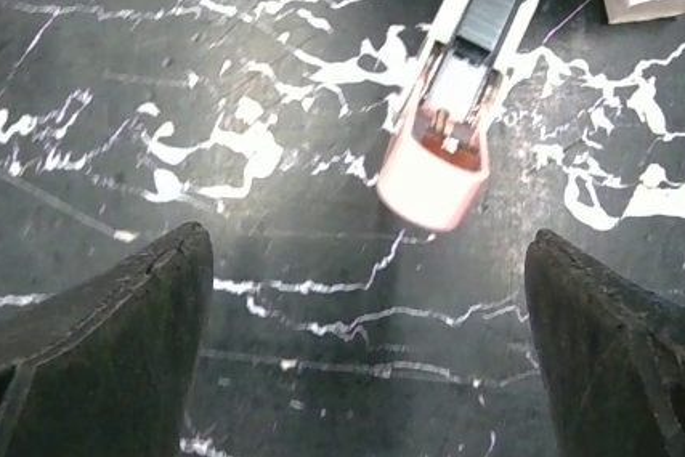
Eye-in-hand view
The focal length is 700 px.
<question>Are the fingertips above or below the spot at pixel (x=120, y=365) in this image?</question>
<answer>above</answer>
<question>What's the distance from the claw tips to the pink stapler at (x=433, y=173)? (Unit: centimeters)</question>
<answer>2 centimeters</answer>
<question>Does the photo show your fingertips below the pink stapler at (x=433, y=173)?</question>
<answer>yes</answer>
